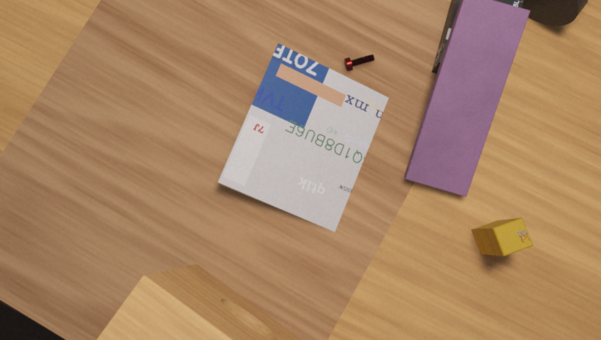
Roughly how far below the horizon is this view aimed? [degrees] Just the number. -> 83
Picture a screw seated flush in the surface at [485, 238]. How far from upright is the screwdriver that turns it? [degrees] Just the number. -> 90
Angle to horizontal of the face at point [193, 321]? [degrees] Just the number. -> 0
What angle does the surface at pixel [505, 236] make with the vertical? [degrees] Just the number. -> 90
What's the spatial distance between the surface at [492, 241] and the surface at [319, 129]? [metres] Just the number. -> 0.16
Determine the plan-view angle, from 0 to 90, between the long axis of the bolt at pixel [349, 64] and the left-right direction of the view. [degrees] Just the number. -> 16
